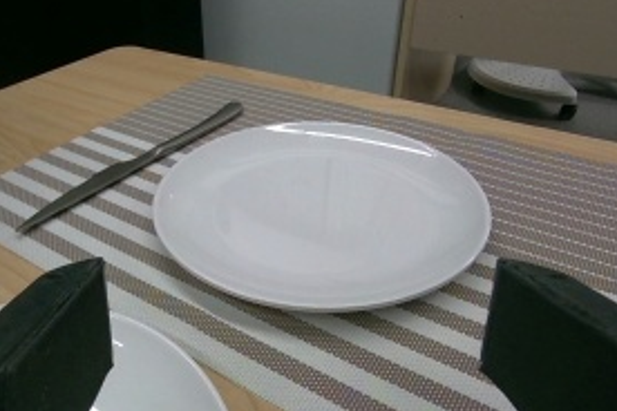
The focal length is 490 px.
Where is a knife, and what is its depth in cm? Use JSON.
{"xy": [117, 170], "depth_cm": 35.8}
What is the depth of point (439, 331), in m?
0.234
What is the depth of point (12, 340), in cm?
6.7
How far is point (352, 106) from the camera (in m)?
0.446
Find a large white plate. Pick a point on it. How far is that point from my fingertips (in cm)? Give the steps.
Where the fingertips would meet: at (293, 280), depth ≈ 11.2 cm
Large white plate: at (325, 217), depth ≈ 30.5 cm
Ahead = object depth − fingertip depth = 30.5 − 11.2 = 19.3 cm
Right of the fingertips ≈ 3.5 cm
Down from the fingertips ≈ -2.8 cm
Distance = √(ahead² + right² + down²) = √(19.3² + 3.5² + (-2.8)²) = 19.8 cm
